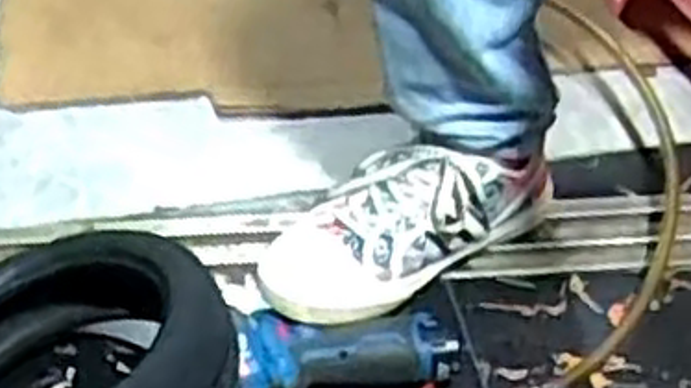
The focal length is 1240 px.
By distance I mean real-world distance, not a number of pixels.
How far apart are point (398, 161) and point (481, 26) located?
5.03 inches

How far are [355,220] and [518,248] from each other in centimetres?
15.2

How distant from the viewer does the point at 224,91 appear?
1.167 metres

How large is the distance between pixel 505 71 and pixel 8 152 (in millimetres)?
428

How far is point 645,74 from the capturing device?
3.859 feet

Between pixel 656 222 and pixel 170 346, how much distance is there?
45.1cm

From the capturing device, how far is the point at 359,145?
1084mm

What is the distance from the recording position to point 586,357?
3.055 ft

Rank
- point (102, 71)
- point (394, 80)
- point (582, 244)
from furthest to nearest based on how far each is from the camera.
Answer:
point (102, 71)
point (582, 244)
point (394, 80)

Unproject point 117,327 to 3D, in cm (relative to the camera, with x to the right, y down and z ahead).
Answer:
(-16.6, 9.8, 91.0)

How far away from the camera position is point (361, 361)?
2.880 feet

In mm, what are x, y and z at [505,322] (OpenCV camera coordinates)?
(125, 101, 963)

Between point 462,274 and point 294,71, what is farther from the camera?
point 294,71

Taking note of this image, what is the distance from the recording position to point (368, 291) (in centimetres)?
90.6

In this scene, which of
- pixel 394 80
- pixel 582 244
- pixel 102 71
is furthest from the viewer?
pixel 102 71

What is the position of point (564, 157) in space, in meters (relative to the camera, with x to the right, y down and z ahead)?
(0.194, -0.032, 1.091)

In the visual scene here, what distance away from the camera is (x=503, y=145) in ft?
3.015

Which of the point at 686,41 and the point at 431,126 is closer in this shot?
the point at 431,126

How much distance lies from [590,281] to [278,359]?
280 mm

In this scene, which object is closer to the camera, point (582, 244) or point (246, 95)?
point (582, 244)

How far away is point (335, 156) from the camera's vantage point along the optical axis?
1.073 m

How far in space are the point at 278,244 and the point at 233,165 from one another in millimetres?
133

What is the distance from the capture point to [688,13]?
1.156 meters
